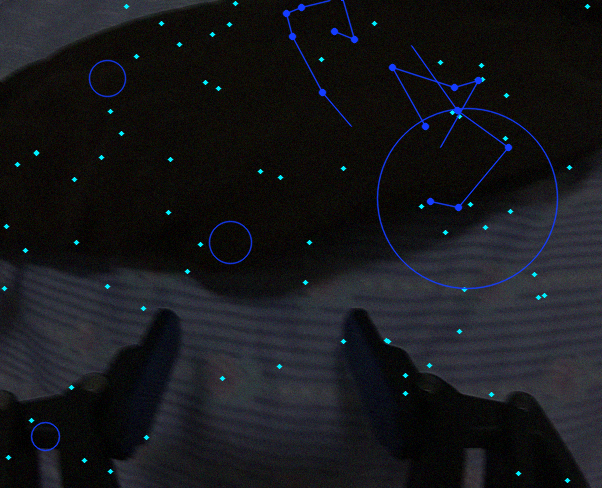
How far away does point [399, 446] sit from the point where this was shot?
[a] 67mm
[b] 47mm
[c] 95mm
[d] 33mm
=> [a] 67mm
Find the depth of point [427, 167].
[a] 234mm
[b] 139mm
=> [b] 139mm
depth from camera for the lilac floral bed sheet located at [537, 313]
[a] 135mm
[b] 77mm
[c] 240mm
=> [a] 135mm
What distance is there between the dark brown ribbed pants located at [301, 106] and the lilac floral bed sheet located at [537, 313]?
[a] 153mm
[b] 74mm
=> [a] 153mm
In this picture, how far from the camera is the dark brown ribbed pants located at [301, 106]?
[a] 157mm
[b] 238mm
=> [a] 157mm
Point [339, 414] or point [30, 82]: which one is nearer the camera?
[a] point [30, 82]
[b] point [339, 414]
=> [b] point [339, 414]
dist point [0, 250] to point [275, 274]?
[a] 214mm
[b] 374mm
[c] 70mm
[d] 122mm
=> [a] 214mm
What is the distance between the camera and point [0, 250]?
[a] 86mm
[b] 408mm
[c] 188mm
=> [c] 188mm
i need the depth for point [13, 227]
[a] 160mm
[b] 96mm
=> [a] 160mm
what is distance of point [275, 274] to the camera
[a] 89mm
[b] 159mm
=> [b] 159mm
